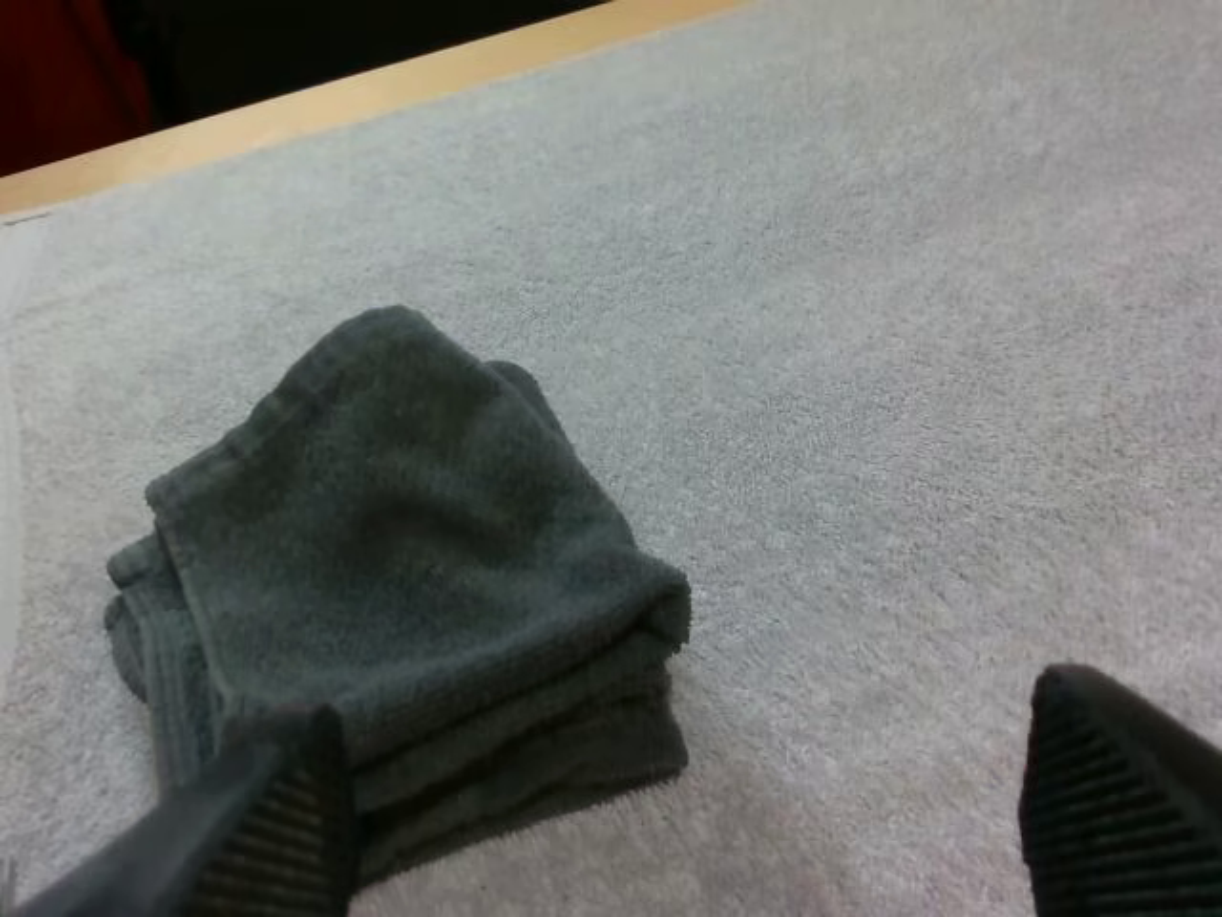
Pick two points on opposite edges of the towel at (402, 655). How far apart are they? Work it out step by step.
Real size ≈ 16.0 cm
Edges: (231, 430), (530, 822)
Size in the image = √((530 − 231)² + (822 − 430)²) = 493 px
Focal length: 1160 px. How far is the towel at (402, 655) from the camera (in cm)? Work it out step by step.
Depth = focal length × real size / size in the image = 1160 × 16.0 / 493 = 37.6 cm
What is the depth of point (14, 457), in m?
0.489
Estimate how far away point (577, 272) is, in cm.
52.1
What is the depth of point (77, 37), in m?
0.975
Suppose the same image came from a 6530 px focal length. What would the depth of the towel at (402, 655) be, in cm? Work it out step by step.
Depth = focal length × real size / size in the image = 6530 × 16.0 / 493 = 211.9 cm
